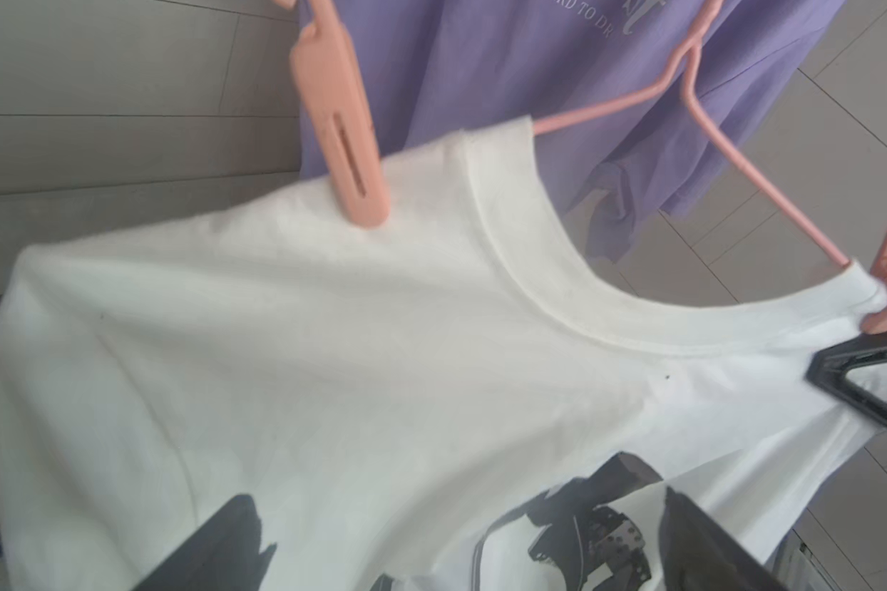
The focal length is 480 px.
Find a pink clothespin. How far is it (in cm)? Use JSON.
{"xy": [327, 77], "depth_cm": 12.8}
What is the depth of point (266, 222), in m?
0.153
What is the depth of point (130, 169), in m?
0.529
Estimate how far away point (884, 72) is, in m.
0.608
